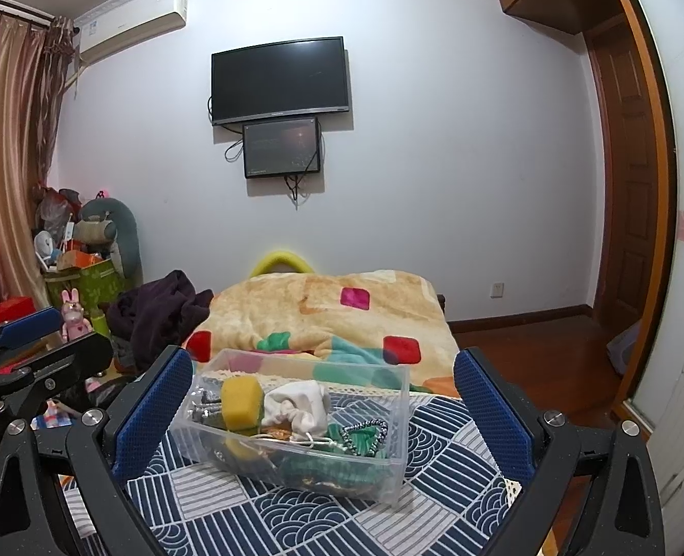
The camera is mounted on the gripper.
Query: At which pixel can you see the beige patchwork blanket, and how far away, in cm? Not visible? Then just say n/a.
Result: (331, 314), 81 cm
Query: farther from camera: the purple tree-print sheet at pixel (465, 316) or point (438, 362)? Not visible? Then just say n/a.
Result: n/a
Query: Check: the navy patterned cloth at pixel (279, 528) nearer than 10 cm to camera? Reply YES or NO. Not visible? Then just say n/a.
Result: NO
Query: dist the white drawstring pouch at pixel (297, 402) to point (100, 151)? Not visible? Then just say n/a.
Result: Best guess: 213 cm.
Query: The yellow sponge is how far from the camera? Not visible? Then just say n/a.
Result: The yellow sponge sits about 28 cm away.
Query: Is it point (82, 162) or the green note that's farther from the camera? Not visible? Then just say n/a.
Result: n/a
